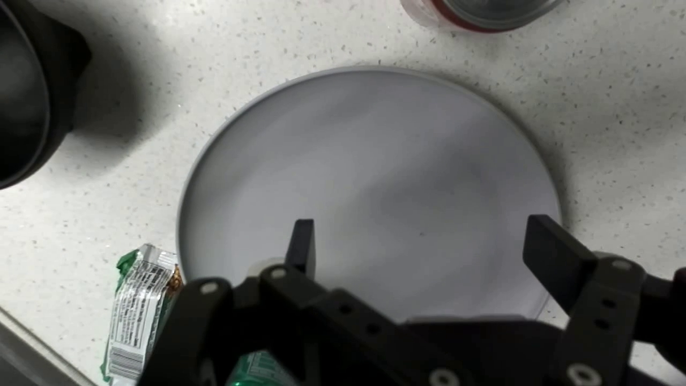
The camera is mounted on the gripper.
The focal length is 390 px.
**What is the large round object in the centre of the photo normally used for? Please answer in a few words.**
Serving or holding food

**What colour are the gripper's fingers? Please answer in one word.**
Black

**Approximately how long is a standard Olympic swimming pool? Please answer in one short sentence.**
A standard Olympic swimming pool is 50 metres long.

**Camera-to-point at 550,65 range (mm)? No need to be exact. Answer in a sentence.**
The camera sees the point at 550,65 at a depth of 237 millimeters.

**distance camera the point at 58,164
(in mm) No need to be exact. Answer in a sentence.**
The point at 58,164 appears at a camera distance of 270 millimeters.

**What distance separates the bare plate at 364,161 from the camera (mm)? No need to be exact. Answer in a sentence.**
Looking through the camera, the bare plate at 364,161 is about 261 millimeters away.

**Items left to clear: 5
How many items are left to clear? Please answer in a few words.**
5 items

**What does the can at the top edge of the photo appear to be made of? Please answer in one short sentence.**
It appears to be made of metal.

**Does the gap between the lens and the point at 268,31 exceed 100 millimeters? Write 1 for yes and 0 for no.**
1

